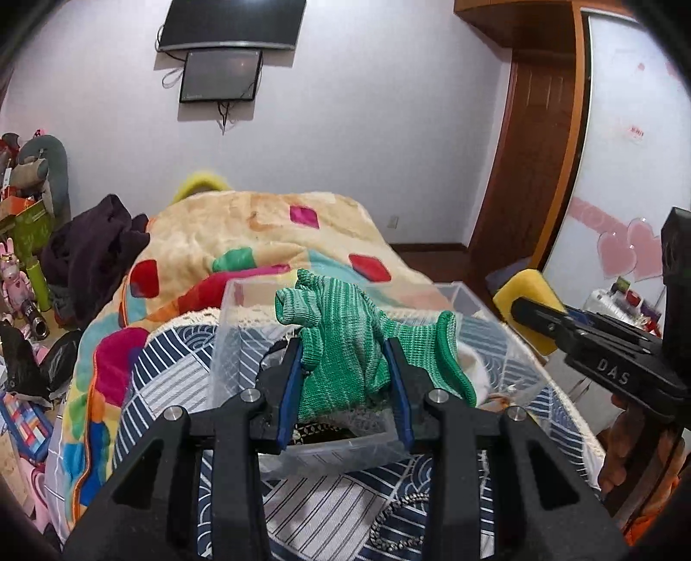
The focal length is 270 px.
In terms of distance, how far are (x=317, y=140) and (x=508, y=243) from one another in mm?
1597

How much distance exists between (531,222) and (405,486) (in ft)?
6.66

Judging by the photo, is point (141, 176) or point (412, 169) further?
point (412, 169)

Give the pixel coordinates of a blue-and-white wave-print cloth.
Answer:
[328, 508]

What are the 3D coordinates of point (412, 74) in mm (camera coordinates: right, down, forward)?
(423, -1308, 1283)

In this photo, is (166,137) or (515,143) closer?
(166,137)

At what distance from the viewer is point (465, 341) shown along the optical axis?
10.95 inches

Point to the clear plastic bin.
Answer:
(225, 345)

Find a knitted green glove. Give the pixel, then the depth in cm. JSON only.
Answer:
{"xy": [345, 345], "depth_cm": 10.6}

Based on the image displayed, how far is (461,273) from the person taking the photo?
193.1cm

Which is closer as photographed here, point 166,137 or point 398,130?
point 166,137

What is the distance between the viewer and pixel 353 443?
11.8 cm

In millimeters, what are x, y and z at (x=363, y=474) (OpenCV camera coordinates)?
(13, 146, 159)

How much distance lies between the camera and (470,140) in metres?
1.72

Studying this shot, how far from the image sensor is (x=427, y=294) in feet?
0.96

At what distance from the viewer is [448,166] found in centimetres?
178.7

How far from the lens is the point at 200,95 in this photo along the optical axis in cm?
90.1

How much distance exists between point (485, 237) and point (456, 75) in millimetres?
1349

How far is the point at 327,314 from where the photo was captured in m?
0.11

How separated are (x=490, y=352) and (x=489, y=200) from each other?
2141 mm
